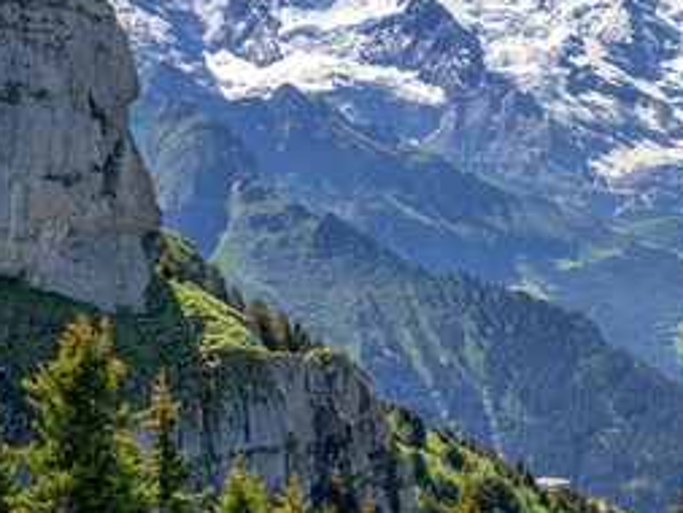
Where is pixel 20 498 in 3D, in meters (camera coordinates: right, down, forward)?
(-10.54, 7.95, 41.00)

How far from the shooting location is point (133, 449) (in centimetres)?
4589

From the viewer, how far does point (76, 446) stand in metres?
41.9

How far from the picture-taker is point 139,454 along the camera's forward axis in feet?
160

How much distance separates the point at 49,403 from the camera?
42.0m

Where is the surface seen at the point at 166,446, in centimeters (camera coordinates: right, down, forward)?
(-675, 736, 4781)

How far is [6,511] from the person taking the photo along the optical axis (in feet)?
141

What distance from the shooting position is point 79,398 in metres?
41.9

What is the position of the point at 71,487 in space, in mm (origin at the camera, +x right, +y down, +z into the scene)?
(-8851, 7597, 40894)

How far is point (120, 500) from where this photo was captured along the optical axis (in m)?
41.4

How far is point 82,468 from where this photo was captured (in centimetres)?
4106

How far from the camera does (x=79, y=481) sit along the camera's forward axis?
41.0 m
